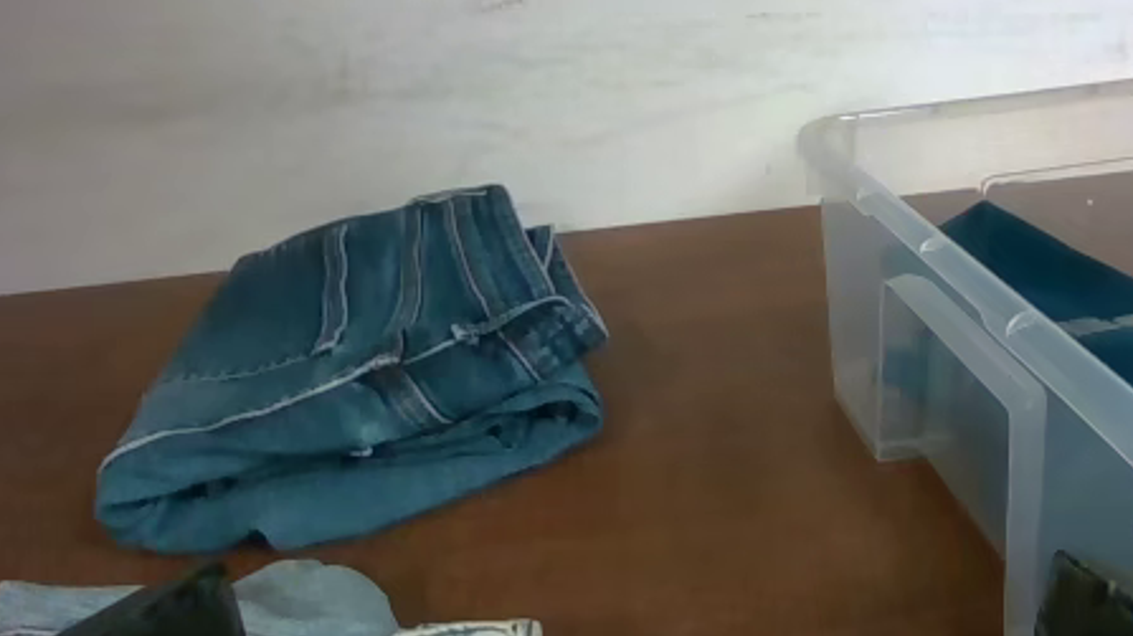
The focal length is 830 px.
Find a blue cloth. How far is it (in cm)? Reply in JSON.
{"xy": [376, 383], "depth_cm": 37.1}
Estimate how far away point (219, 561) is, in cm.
34.2
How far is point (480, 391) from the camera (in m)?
0.38
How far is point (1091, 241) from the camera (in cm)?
42.0
